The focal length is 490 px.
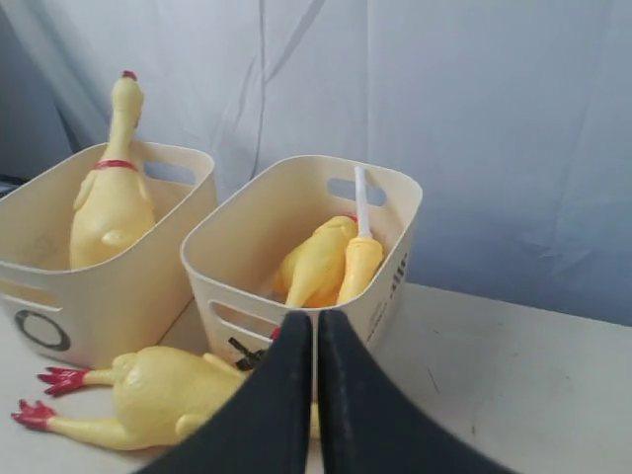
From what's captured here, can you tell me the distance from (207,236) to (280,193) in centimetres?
13.4

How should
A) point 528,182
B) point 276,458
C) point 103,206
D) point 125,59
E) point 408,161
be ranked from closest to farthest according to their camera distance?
point 276,458, point 103,206, point 528,182, point 408,161, point 125,59

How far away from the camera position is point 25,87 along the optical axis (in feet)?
3.424

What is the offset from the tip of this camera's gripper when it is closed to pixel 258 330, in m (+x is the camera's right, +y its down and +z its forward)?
(-0.050, 0.071, 0.317)

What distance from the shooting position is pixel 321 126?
26.63 inches

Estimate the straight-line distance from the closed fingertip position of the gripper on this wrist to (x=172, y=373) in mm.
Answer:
328

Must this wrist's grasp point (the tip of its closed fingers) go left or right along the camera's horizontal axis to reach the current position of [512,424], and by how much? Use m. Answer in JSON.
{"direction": "right", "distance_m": 0.180}

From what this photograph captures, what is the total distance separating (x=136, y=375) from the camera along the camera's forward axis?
0.404 metres

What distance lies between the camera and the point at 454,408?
1.504ft

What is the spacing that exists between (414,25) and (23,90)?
89.1 cm

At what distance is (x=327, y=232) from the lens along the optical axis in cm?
54.6

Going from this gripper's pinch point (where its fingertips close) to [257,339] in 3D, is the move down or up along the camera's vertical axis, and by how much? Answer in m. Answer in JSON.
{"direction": "down", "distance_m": 0.072}

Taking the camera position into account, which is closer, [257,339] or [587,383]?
[257,339]

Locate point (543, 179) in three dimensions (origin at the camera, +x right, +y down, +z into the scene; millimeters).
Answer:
(282, -46, 603)

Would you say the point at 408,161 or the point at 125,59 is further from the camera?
the point at 125,59

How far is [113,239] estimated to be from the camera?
0.501 metres

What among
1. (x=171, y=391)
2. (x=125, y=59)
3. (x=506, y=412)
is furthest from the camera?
(x=125, y=59)

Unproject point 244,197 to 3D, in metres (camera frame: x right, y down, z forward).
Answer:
(-0.075, -0.020, 0.519)

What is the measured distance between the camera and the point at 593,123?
1.799 feet

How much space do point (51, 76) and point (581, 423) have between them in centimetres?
98.4

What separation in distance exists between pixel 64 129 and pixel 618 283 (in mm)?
1078

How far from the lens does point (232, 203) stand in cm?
50.0

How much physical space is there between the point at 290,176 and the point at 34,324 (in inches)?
11.99

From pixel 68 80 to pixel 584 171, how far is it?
0.852 meters

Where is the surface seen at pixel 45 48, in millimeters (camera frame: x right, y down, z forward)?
(-476, -297, 872)

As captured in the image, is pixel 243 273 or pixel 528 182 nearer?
pixel 243 273

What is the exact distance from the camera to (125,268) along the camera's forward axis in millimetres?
439
